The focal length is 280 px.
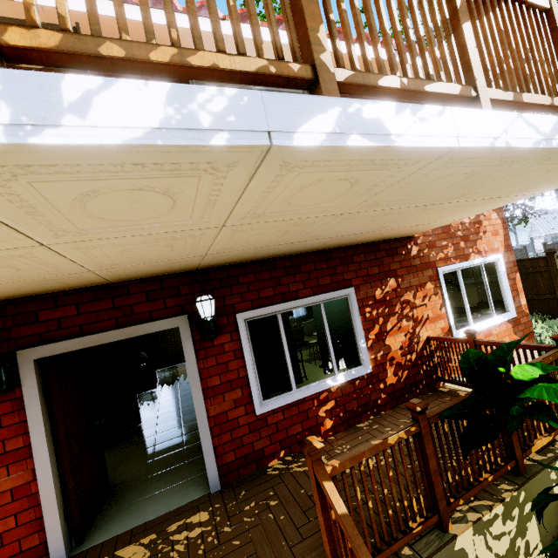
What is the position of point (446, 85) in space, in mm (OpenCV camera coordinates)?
(894, -1033, 1486)

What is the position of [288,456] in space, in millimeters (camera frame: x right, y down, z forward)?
(128, 2488, 3912)

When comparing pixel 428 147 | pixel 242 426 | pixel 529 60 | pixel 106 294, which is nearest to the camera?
pixel 428 147

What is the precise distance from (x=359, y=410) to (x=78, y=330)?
4066mm

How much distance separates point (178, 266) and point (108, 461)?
414cm

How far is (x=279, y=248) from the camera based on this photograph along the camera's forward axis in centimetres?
346

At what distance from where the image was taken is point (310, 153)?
3.66ft

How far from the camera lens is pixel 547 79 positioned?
6.33 ft

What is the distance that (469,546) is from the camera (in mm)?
2361

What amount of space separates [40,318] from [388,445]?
12.3 feet

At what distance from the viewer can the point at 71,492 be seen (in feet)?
10.3

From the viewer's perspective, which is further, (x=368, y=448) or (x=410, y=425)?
(x=410, y=425)

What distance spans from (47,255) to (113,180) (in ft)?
3.68

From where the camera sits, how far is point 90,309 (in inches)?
129

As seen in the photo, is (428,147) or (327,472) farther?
(327,472)

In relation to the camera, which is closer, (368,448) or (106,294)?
(368,448)

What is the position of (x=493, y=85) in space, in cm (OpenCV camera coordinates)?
(129, -116, 168)

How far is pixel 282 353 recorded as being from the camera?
4219mm

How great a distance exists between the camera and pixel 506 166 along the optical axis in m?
1.91

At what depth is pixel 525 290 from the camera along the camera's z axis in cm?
1084

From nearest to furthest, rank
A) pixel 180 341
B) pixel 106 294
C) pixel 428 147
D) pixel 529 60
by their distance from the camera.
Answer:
pixel 428 147, pixel 529 60, pixel 106 294, pixel 180 341

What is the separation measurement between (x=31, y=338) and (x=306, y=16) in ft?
12.5

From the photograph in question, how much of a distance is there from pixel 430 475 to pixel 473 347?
105 inches
